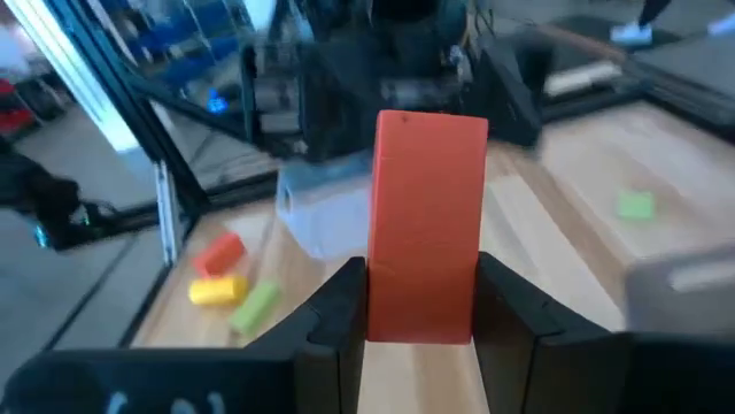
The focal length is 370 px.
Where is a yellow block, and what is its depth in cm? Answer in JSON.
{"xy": [223, 291], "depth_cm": 41.7}
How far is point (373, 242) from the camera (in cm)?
9.6
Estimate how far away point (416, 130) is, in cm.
9.5
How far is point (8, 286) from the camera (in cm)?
223.8
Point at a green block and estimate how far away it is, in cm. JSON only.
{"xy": [246, 320], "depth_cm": 38.4}
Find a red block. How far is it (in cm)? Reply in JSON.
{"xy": [432, 144], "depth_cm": 9.5}
